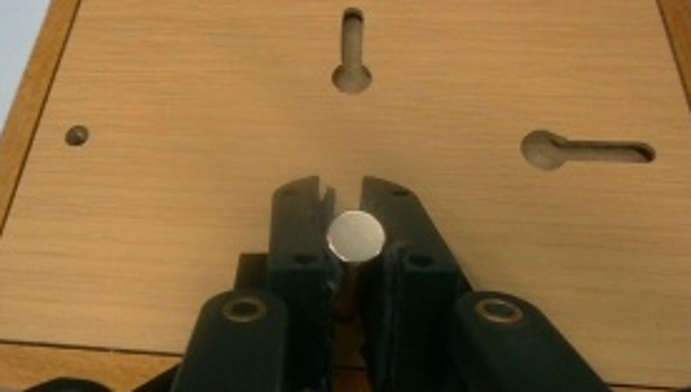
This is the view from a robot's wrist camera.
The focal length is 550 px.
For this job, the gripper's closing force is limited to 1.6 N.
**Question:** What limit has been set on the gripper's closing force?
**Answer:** The closing force is limited to 1.6 N.

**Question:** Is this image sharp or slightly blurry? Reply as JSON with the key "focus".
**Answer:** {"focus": "slightly blurry"}

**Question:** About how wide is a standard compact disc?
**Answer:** A standard compact disc is about 12 centimetres across.

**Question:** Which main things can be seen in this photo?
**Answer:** A black two-jawed gripper, a silver metal peg between its jaws, and a wooden board with two slots and a small round hole.

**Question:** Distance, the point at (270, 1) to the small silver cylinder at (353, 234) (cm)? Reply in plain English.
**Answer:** They're about 8.7 centimeters apart.

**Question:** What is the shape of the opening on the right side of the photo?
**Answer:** Like a keyhole

